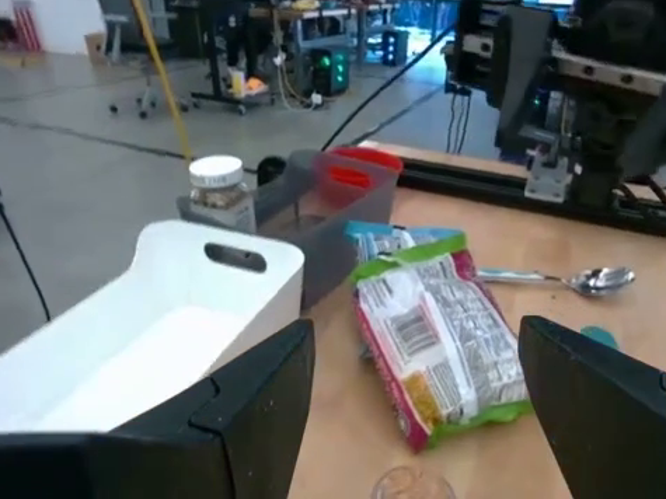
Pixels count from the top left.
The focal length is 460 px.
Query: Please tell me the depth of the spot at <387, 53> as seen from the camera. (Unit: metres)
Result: 5.467 m
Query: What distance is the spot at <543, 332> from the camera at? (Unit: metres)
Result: 0.090 m
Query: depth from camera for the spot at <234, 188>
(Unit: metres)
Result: 0.410 m
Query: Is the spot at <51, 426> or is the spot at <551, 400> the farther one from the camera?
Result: The spot at <51, 426>
